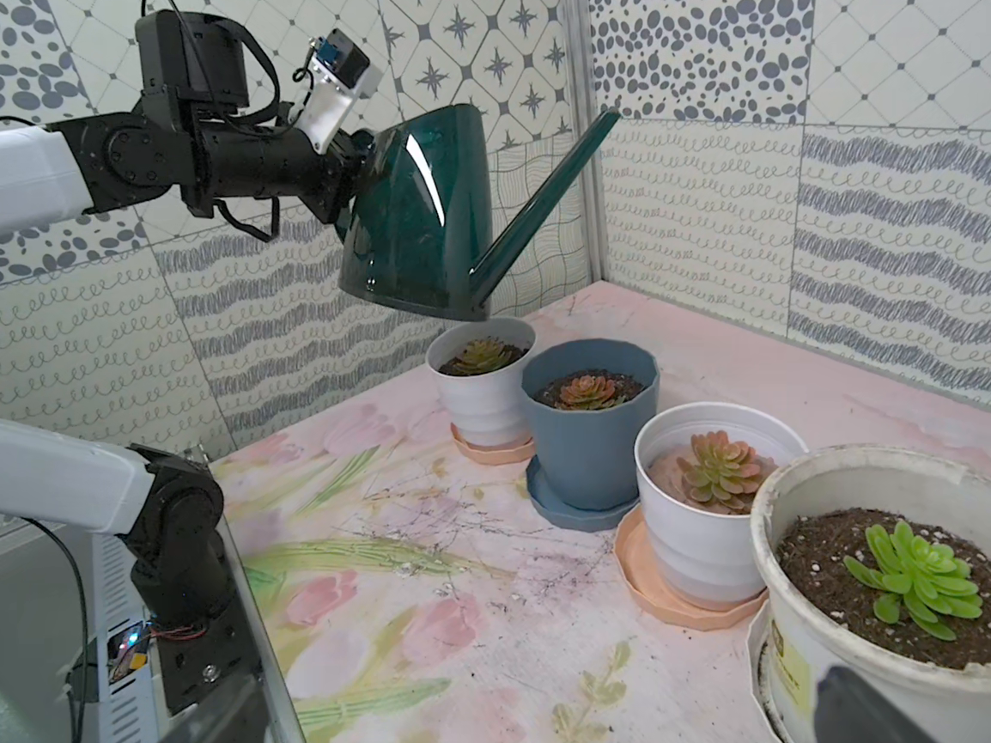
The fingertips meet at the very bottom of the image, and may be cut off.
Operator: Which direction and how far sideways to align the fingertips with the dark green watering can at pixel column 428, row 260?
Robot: left 89 millimetres
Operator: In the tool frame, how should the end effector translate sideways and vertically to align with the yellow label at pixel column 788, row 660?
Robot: right 155 millimetres, down 215 millimetres
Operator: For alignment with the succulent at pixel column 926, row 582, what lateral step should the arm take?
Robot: right 215 millimetres
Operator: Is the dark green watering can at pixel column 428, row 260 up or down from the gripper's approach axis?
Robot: down
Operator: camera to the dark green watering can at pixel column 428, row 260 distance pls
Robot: 475 millimetres
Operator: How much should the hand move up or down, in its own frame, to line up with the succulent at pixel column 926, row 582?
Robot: down 150 millimetres
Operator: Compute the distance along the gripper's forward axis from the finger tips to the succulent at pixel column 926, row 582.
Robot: 175 millimetres
